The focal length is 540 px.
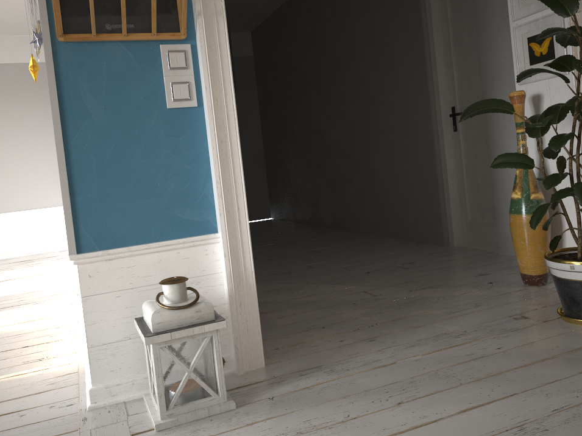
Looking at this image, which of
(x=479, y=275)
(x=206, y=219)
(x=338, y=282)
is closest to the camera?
(x=206, y=219)

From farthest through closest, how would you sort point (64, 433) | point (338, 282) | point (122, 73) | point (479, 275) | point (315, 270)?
point (315, 270), point (338, 282), point (479, 275), point (122, 73), point (64, 433)

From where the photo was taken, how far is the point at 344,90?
19.2 ft

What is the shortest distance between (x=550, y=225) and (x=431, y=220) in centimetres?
154

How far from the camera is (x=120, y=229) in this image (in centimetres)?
212

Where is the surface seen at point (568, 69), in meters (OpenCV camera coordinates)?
(1.25, -0.67, 2.39)

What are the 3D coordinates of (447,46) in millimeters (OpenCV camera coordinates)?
(1289, -1416, 4376)

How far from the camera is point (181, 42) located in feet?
7.10

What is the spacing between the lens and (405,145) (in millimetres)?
4947

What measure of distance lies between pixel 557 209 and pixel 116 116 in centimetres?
253

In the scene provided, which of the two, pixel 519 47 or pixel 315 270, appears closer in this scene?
pixel 519 47

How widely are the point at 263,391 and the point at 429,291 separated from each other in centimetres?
151

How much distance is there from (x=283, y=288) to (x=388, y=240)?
187 centimetres

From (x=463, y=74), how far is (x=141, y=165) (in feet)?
10.0

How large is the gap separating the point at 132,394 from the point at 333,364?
31.9 inches

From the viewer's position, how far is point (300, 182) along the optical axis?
24.2 feet

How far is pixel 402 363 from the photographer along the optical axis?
2226 mm

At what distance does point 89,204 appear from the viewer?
207 centimetres

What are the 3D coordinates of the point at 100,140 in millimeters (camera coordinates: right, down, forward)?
(-741, -302, 2074)

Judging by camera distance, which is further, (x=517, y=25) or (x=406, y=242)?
(x=406, y=242)

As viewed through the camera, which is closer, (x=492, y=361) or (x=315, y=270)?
(x=492, y=361)

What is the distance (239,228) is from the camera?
2.27 m

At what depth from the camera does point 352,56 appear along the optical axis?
5589mm
